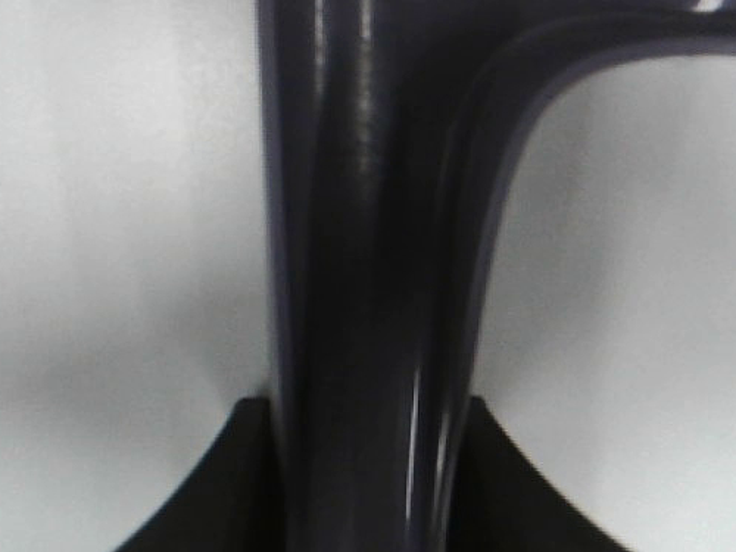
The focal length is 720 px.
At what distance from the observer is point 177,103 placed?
0.309 feet

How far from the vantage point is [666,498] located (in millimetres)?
132

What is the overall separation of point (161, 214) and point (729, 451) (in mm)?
103

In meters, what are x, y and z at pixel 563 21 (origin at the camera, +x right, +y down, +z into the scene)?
(0.026, -0.033, 0.096)

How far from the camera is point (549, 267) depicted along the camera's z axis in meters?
0.11

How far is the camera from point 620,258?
11.2cm

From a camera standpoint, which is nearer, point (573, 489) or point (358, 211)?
point (358, 211)

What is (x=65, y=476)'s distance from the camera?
0.383 feet

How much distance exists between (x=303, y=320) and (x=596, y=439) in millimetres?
56

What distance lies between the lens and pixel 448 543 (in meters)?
0.11

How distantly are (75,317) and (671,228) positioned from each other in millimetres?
89

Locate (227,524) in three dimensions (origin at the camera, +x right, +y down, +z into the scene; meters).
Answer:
(-0.016, 0.028, 0.082)

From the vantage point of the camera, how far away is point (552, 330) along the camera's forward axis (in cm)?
11.6

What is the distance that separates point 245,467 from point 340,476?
2.3 centimetres

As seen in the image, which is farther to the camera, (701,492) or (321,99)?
(701,492)

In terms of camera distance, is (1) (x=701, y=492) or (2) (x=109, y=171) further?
(1) (x=701, y=492)

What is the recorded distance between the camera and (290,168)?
0.10m

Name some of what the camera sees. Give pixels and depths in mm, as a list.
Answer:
- handle (356, 234): 103 mm
